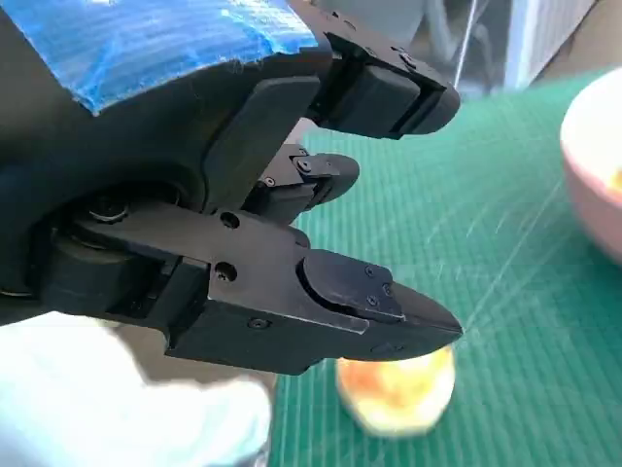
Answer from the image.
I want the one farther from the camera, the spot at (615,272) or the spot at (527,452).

the spot at (615,272)

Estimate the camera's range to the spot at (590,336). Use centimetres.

approximately 26.3 centimeters

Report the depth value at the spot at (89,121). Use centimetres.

approximately 5.1 centimeters

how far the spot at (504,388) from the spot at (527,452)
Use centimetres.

approximately 4.0 centimeters

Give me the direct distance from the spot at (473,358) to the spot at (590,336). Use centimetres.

approximately 8.0 centimeters

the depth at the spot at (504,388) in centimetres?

approximately 25.5 centimeters

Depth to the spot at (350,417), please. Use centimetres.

approximately 26.4 centimeters

